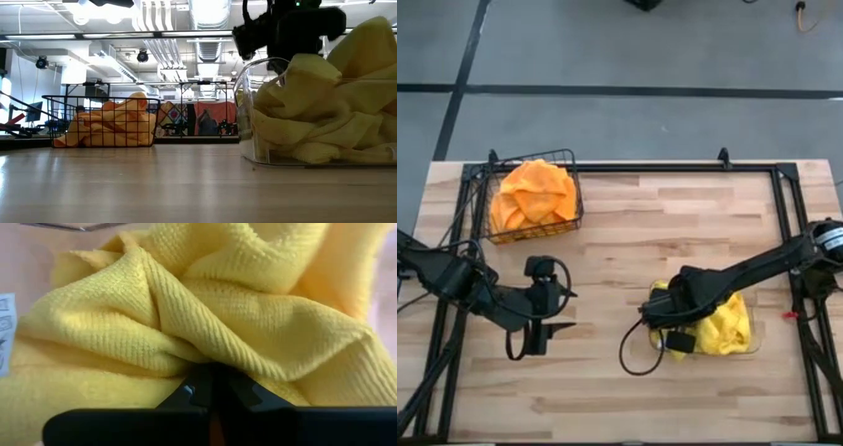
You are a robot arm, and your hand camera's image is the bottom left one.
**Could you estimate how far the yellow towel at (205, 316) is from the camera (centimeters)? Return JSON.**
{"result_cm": 7.6}

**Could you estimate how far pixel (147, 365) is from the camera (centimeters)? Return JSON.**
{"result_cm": 8.2}

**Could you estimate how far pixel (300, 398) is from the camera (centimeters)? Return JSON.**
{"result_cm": 8.8}

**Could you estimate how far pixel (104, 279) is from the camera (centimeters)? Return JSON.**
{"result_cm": 7.4}

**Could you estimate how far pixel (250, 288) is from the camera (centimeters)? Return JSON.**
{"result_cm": 7.7}

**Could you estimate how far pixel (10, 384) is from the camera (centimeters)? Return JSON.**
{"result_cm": 7.6}

